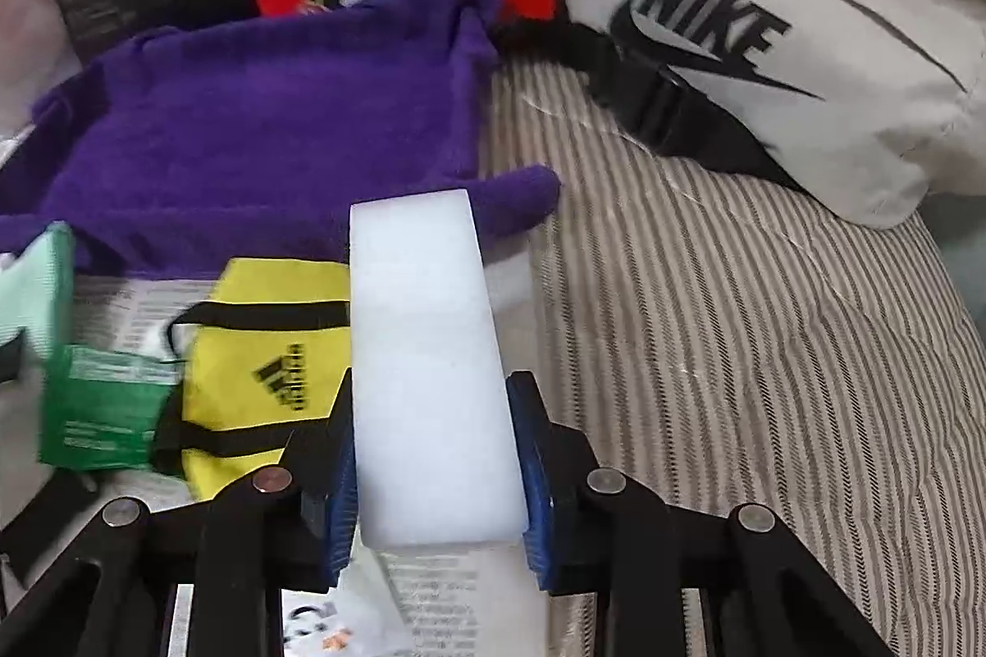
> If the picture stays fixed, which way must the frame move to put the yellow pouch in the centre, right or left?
left
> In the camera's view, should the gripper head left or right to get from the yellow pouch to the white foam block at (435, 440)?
right
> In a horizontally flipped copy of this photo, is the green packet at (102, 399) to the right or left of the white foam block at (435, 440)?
right
